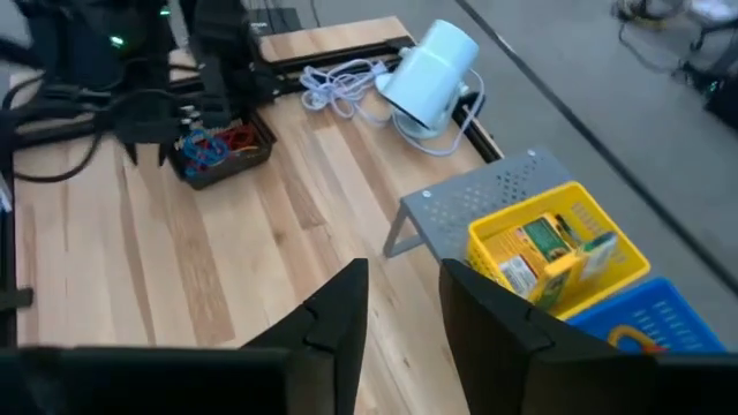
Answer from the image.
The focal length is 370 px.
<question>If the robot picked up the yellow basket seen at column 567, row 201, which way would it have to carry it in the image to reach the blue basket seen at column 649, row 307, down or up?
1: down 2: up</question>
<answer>1</answer>
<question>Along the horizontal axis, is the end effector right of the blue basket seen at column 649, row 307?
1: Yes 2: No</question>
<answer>2</answer>
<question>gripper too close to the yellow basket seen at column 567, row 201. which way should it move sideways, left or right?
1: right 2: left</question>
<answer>2</answer>
